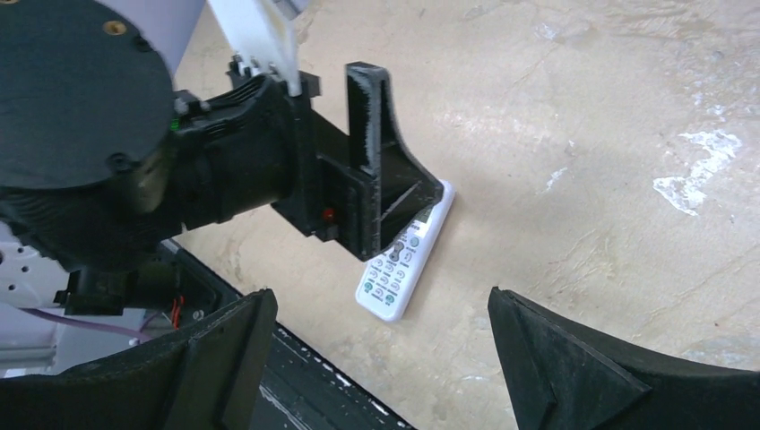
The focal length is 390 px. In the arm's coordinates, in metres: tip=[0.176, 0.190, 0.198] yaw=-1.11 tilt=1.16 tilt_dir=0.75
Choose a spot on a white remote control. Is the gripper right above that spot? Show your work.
White remote control: at (394, 268)
Where the gripper would land: (514, 307)
Error right in the image: about -0.094 m
Error up in the image: about 0.036 m
Image right, in the arm's axes = (cos(yaw), sin(yaw)) = (cos(-1.11), sin(-1.11)) = (0.445, -0.896)
Image up, in the arm's axes = (-sin(yaw), cos(yaw)) = (0.896, 0.445)
Move = error right * image right + error up * image up = -0.094 * (0.445, -0.896) + 0.036 * (0.896, 0.445) = (-0.010, 0.100) m
Target = tip + move = (0.176, 0.190) + (-0.010, 0.100) = (0.166, 0.290) m
Length of the move = sqrt((-0.010)^2 + 0.100^2) = 0.100 m
Lined up (within 0.02 m)? 0.100 >= 0.02, so no
